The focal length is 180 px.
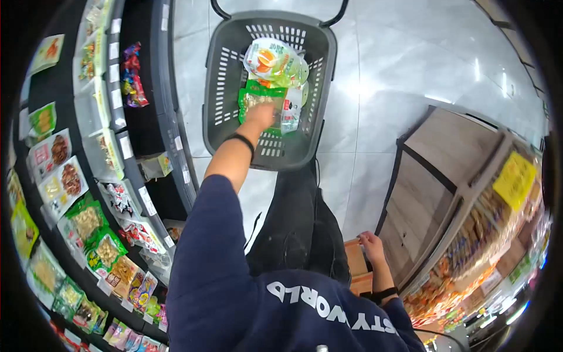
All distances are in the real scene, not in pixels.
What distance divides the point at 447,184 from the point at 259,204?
47.35 inches

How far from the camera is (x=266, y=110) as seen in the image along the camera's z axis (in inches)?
18.22

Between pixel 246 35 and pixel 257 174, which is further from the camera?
pixel 257 174

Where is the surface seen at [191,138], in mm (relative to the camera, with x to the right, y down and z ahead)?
(-605, -255, 1073)

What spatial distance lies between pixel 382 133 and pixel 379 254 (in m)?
0.831

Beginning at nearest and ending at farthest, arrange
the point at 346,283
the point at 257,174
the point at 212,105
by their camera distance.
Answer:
the point at 346,283 → the point at 212,105 → the point at 257,174

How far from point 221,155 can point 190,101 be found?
904 mm

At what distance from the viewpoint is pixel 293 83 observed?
0.676 m

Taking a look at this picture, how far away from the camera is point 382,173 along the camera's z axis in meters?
1.123

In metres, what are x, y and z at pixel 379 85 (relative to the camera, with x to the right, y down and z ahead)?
(0.560, -0.525, 0.834)

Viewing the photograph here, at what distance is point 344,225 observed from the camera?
4.527ft

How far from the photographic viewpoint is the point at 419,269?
2.082 feet

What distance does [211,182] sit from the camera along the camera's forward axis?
0.262 meters

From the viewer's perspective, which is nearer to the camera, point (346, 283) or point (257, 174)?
point (346, 283)

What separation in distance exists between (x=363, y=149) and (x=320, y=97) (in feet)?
2.249

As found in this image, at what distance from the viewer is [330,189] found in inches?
47.57

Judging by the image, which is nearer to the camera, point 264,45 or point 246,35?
point 246,35

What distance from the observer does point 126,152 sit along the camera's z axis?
57.3 cm

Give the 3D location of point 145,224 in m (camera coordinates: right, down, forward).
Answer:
(-0.721, 0.254, 0.721)

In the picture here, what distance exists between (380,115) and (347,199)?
636 mm

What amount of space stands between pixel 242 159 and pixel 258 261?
0.267 metres

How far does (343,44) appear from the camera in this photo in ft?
2.418

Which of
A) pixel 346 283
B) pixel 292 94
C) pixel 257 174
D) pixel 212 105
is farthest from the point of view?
pixel 257 174
